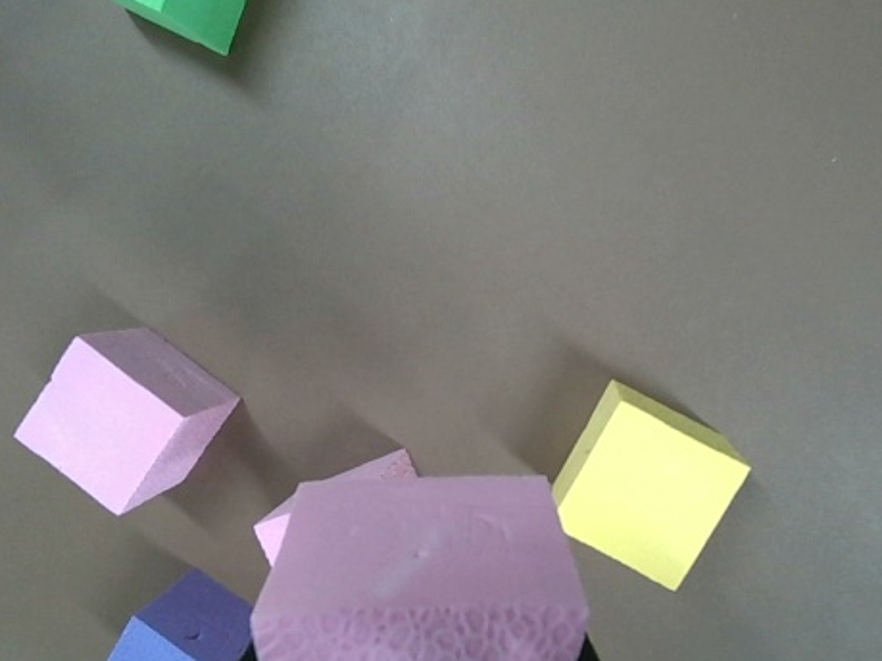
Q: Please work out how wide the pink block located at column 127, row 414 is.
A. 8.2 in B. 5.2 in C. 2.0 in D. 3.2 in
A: D.
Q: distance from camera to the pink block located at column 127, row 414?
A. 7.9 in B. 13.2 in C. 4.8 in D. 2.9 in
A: B.
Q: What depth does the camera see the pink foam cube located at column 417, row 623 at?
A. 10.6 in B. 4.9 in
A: B.
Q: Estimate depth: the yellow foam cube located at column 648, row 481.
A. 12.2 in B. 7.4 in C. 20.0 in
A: A.
